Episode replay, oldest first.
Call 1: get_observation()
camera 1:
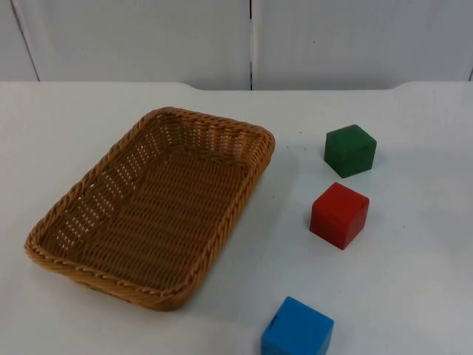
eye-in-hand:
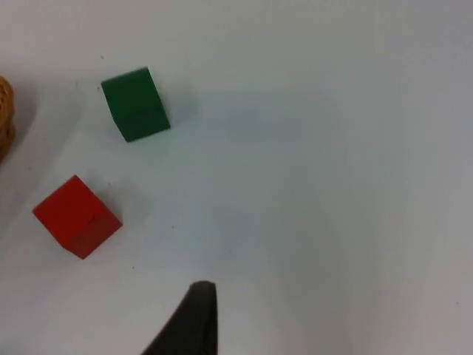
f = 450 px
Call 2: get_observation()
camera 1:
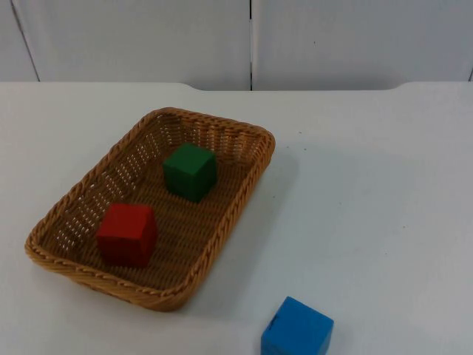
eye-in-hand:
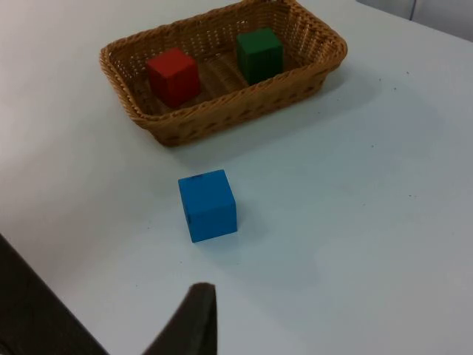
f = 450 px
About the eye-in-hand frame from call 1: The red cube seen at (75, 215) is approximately 2.6 inches in width.
